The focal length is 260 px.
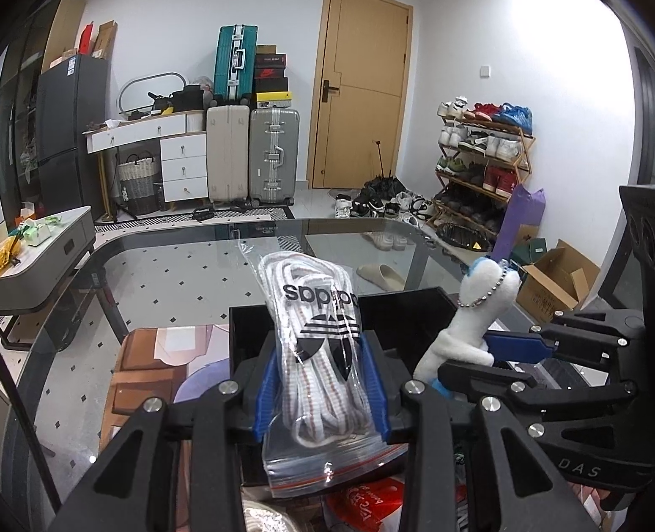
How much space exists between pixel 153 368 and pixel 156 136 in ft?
5.980

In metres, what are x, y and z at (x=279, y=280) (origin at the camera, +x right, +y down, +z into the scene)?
(-0.022, 0.007, 0.118)

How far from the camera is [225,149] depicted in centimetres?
156.4

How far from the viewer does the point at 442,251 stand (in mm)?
486

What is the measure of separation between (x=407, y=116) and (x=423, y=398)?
2.777 meters

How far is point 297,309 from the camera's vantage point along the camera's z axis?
0.111 meters

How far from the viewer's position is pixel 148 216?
5.258 ft

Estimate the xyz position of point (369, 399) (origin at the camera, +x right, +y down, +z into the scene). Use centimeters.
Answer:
(1.6, 5.1, 8.9)

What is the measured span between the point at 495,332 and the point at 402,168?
268.7 centimetres

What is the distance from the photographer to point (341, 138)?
2220 mm

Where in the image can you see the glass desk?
(163, 277)

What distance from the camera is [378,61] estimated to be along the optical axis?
73.59 inches

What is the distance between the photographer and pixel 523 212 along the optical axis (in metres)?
1.061

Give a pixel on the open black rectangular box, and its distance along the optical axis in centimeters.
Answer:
(409,315), 21.8 centimeters

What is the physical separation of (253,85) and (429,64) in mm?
1637

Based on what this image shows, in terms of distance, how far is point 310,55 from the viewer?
170.7 cm

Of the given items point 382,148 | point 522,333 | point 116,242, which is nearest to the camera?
point 522,333

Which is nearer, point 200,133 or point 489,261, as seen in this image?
point 489,261

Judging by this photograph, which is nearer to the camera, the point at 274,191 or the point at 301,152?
the point at 274,191
